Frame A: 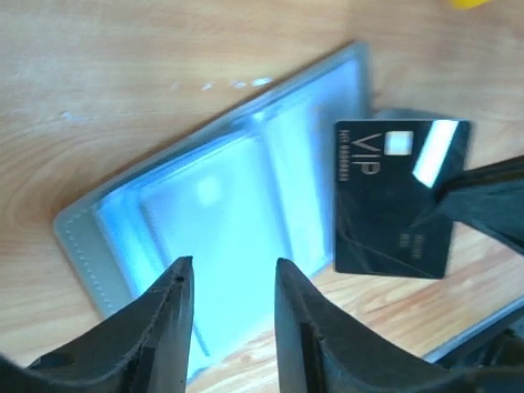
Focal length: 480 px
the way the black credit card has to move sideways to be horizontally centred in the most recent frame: left.
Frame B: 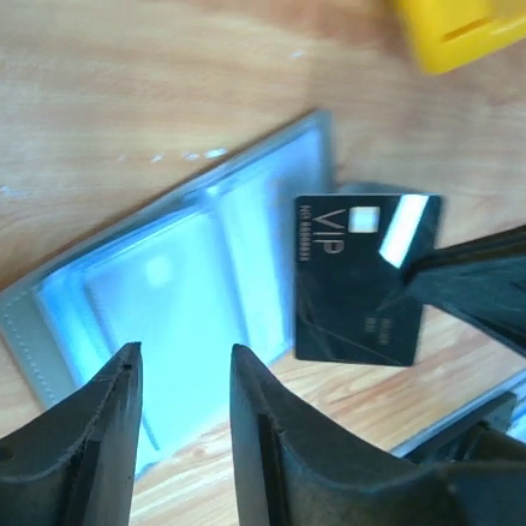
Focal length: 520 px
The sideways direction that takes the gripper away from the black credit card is left.
